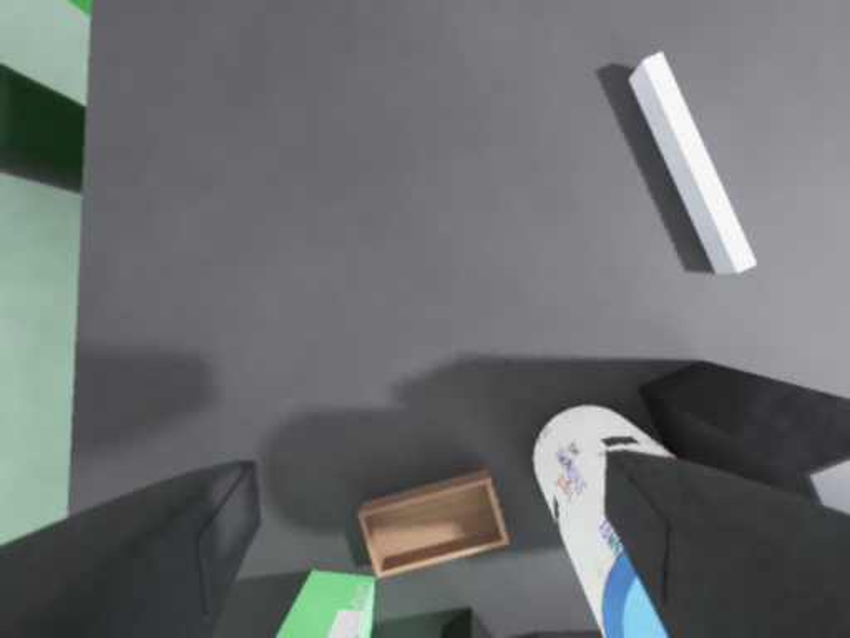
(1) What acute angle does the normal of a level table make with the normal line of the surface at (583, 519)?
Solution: 90°.
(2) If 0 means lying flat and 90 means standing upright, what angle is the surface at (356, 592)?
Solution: 90°.
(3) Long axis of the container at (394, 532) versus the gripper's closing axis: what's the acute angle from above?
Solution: 15°.
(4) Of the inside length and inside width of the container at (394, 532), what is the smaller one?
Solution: 0.028 m.
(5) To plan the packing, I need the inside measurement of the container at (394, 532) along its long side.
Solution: 0.062 m.
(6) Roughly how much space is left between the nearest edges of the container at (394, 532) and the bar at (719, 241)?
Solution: 0.147 m.
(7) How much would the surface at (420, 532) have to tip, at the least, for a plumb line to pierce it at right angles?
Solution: 0°.
